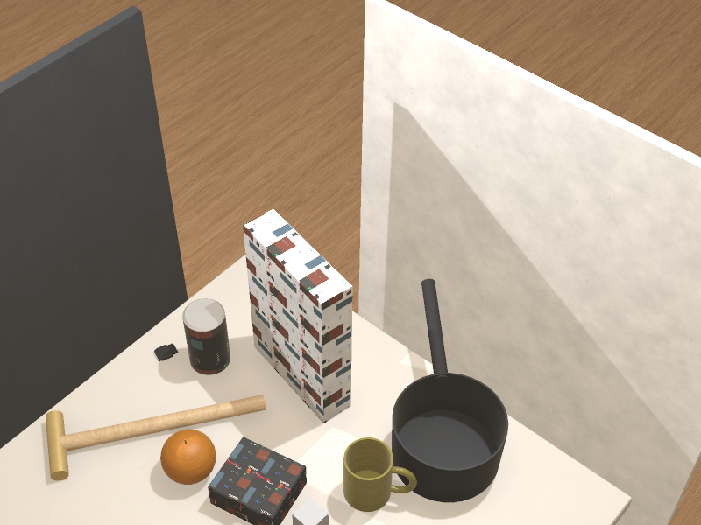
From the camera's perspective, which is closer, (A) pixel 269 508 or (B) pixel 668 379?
(A) pixel 269 508

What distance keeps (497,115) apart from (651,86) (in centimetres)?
206.3

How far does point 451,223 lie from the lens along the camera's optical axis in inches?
80.36

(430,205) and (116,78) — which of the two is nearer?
(116,78)

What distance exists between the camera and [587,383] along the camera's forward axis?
6.712 feet

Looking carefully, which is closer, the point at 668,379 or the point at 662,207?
the point at 662,207

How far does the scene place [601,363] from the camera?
1.983 m

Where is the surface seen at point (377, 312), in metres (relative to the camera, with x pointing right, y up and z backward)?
(0.059, -0.112, -2.412)

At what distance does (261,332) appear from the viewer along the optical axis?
68.18 inches

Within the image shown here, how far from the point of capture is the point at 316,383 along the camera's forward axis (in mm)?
1635

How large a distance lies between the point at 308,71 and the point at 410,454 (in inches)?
92.98

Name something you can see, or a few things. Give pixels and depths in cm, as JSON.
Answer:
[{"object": "plug", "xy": [166, 352], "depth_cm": 177.7}, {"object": "can", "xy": [207, 336], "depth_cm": 167.6}]

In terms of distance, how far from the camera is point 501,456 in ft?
5.318

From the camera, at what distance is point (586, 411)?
2.099m

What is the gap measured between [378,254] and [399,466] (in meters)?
0.735

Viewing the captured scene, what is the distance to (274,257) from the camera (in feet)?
5.038

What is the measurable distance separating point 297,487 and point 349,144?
6.568ft

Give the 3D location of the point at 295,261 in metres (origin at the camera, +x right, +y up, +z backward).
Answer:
(-0.077, 0.002, -1.529)
